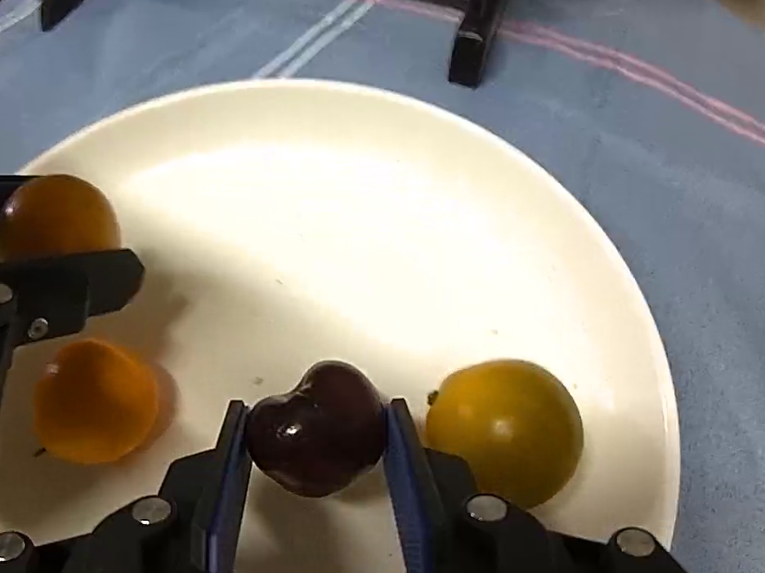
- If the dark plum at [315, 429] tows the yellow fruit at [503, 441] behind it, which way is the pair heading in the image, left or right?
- Left.
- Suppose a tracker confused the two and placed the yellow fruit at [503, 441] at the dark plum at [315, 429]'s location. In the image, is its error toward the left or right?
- Left.
